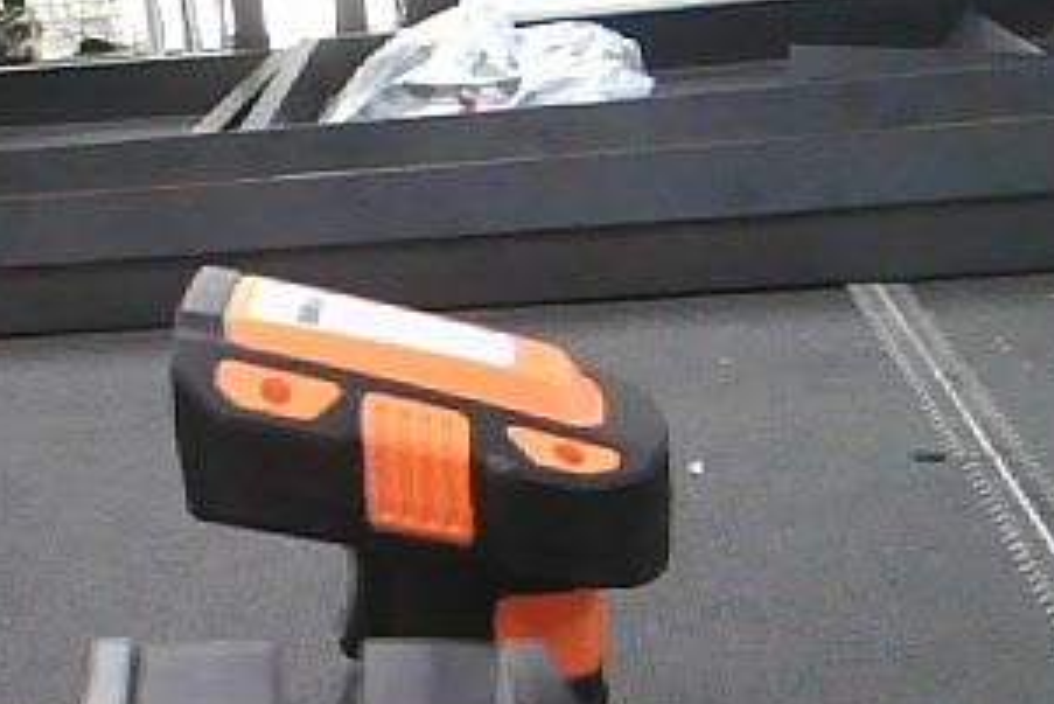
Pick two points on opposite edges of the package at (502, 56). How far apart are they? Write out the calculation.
Actual size ~ 26.7 cm
Edge pixels: (358, 69), (633, 46)
Size in pixels = sqrt((633 - 358)**2 + (69 - 46)**2) = 276 px
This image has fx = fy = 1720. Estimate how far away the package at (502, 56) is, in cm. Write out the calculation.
Depth = focal length * actual size / size in pixels = 1720 * 26.7 / 276 = 166.4 cm
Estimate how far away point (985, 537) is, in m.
0.609
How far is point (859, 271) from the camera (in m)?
0.866
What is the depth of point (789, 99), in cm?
109.7
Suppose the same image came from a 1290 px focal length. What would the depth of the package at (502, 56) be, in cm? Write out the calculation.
Depth = focal length * actual size / size in pixels = 1290 * 26.7 / 276 = 124.8 cm
